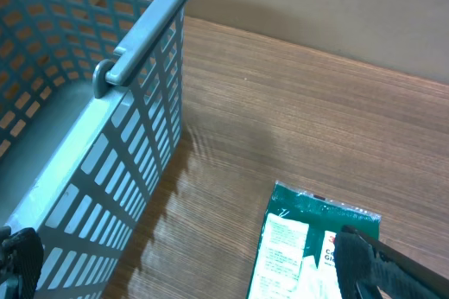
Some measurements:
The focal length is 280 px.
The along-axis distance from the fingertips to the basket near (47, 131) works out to 329 millimetres.
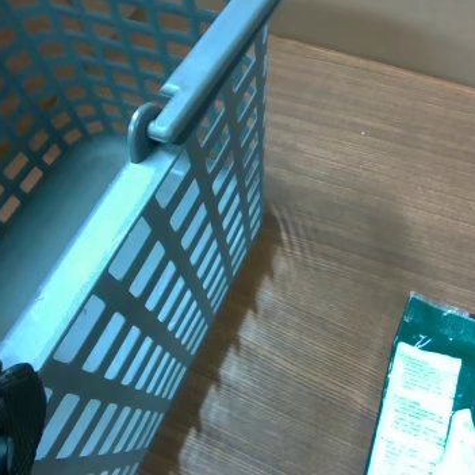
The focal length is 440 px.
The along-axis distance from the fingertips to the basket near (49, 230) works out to 306 millimetres.
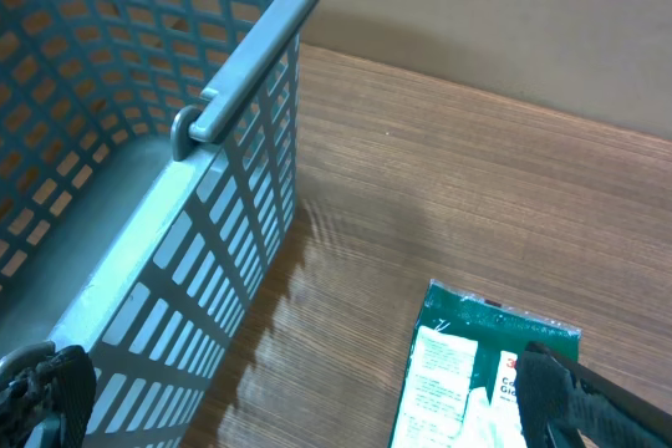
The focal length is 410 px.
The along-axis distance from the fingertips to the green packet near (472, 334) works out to 213 millimetres.
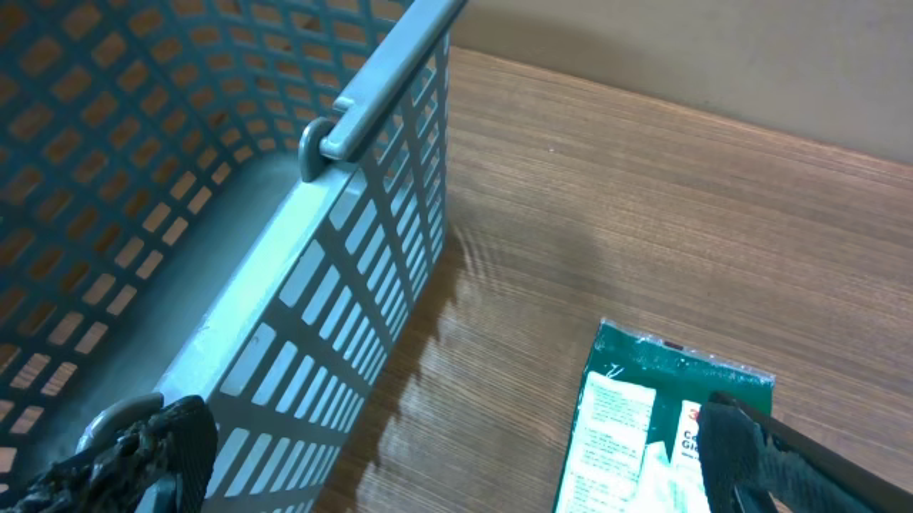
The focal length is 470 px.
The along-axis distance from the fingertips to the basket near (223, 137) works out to 372 millimetres.
